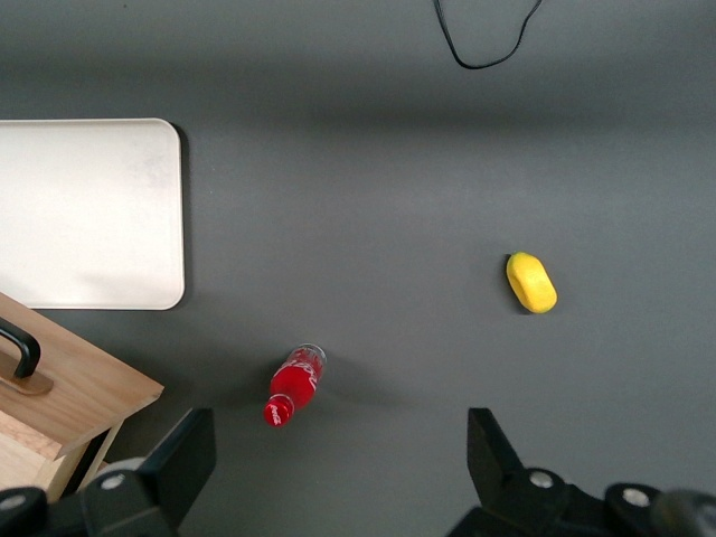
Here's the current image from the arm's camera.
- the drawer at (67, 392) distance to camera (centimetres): 38
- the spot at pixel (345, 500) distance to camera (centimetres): 64
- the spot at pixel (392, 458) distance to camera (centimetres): 63
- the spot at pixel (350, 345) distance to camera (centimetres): 62
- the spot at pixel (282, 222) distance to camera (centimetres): 61
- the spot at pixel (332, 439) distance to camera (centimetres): 63
